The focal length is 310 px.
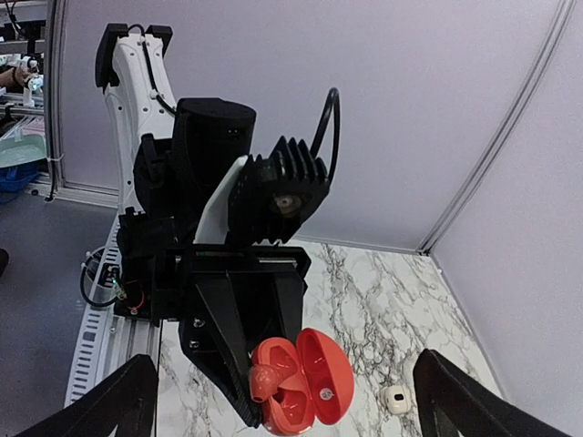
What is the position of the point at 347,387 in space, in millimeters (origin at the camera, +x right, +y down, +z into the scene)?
(28, 75, 122)

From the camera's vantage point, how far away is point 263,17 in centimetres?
46.8

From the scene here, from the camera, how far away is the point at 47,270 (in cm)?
43.1

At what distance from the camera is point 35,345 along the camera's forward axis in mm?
332

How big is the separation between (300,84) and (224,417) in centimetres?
57.3

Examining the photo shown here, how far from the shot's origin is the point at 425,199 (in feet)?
2.645

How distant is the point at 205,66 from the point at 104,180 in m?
0.336

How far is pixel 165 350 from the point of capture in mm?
417

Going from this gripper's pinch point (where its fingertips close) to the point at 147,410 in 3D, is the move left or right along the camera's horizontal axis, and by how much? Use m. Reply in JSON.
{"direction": "left", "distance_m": 0.046}

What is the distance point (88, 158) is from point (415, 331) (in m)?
0.794

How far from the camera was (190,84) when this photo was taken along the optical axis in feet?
1.724

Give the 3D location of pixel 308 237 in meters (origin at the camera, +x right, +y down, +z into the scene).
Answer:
(0.064, 0.054, 0.816)

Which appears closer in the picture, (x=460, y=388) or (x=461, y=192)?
(x=460, y=388)

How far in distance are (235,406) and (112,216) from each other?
1.843 ft

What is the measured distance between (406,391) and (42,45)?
997 millimetres

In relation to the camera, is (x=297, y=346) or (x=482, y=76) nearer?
(x=297, y=346)

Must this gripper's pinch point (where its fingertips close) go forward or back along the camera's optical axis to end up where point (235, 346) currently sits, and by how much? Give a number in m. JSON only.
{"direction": "forward", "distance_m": 0.048}

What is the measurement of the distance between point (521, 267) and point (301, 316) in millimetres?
700

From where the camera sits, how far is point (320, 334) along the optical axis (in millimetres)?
136

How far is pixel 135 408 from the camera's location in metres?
0.079

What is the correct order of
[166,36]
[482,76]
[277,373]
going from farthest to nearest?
1. [482,76]
2. [166,36]
3. [277,373]

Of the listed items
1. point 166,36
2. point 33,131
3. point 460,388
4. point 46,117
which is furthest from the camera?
point 33,131

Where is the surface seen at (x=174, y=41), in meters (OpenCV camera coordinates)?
(-0.191, -0.306, 0.469)

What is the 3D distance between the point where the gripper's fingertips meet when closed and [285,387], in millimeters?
42

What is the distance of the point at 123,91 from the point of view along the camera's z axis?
350mm

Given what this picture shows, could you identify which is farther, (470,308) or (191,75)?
(470,308)

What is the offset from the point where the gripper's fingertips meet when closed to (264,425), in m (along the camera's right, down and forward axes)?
(-0.010, 0.045, 0.030)
